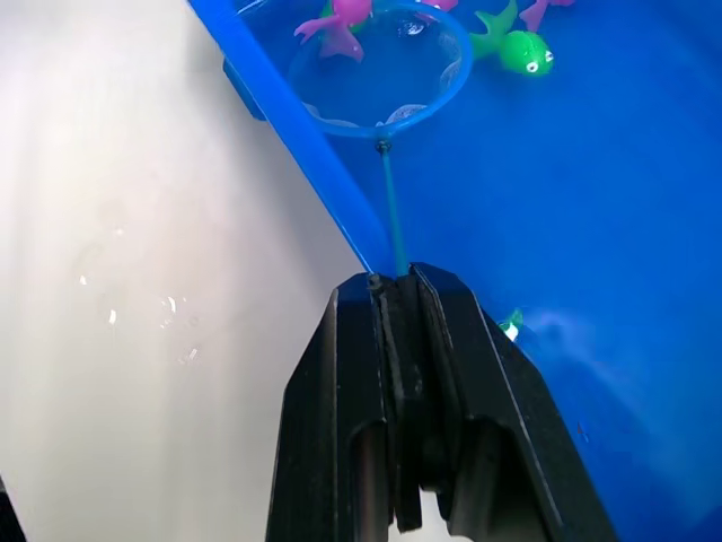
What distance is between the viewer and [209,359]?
0.193m

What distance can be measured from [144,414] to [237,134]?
0.138 meters

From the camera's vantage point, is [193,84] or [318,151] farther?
[193,84]

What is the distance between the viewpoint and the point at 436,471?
0.063m

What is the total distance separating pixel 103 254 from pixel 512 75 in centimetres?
20.6

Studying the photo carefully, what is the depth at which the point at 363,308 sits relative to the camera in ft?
0.237

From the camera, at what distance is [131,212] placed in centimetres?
21.5

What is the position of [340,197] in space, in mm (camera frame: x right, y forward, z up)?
(-5, 107, 17)

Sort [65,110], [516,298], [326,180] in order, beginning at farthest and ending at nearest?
[65,110], [516,298], [326,180]

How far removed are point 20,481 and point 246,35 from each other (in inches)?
7.54

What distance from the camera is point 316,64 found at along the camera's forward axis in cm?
19.2

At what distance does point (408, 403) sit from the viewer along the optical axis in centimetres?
6.1

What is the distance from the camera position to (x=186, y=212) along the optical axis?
0.709ft

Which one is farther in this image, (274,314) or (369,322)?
(274,314)

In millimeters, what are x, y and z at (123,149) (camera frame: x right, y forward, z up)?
(-122, 226, 60)

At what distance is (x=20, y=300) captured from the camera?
204 mm

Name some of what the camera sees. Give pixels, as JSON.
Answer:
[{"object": "net", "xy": [378, 68]}]

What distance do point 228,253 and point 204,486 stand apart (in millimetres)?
99
